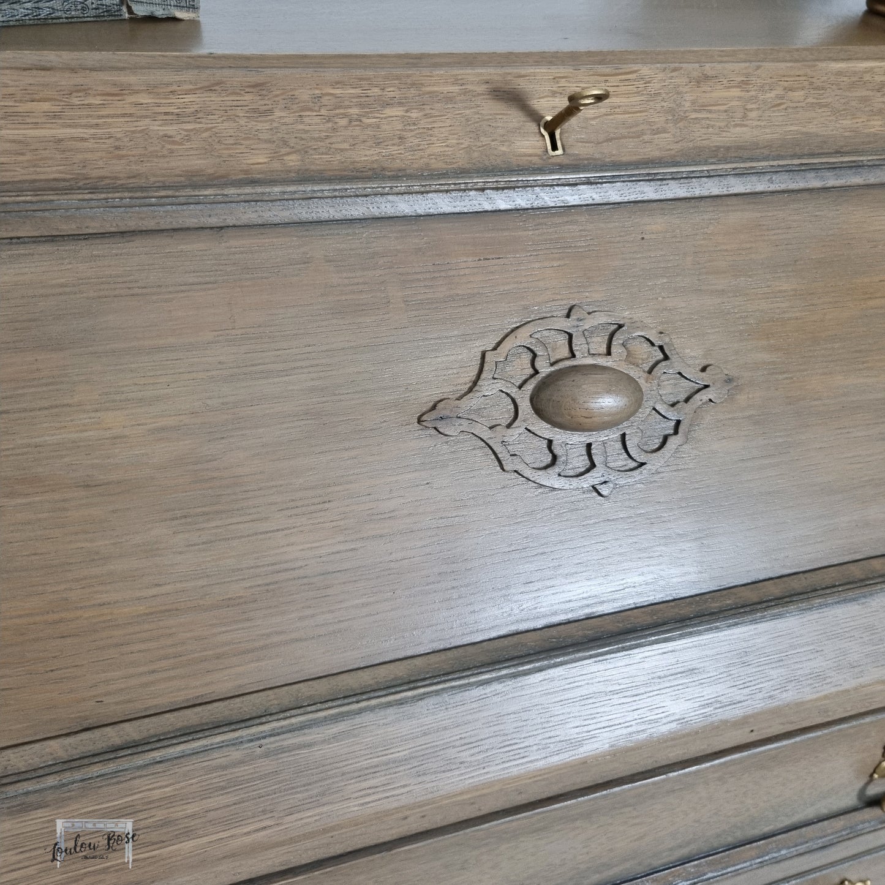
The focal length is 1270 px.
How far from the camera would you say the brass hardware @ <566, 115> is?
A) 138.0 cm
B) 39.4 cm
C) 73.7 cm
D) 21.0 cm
C
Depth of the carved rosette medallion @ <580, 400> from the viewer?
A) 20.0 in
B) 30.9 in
B
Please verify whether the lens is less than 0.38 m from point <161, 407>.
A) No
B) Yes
A
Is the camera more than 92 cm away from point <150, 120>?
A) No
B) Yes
A
